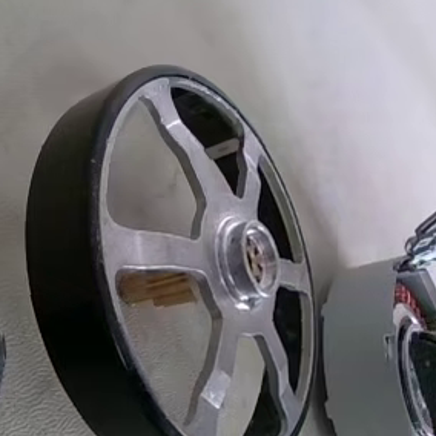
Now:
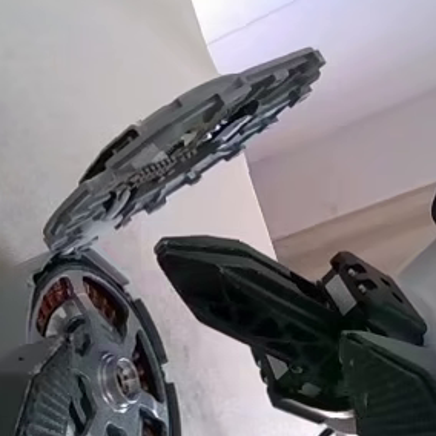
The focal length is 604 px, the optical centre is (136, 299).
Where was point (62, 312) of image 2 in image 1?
[397, 311]
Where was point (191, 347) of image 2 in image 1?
out of view
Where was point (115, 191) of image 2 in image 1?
out of view
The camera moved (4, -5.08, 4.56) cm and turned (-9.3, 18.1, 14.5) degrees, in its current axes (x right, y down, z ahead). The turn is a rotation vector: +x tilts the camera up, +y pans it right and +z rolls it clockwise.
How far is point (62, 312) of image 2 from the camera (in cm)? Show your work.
Match in image 1: (397, 311)
Lens distortion: small
Without the rotation = (397, 311) rotated by (9.3, -18.1, -14.5) degrees = (179, 177)
Disparity in y = 177 - 312 = -135 px
Pixels from centre = 177 - 299 = -122 px
Depth = (focal length * move down - pixels from centre * move ahead) / disparity = (604 * (-5.08) - (-122) * 4.56) / (-135) = (-3068.32 - (-556.32)) / (-135) = -2512 / (-135) = 18.6 cm
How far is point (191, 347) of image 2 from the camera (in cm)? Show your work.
Match in image 1: out of view, so can't triangulate
Depth by eye ~ 33.9 cm
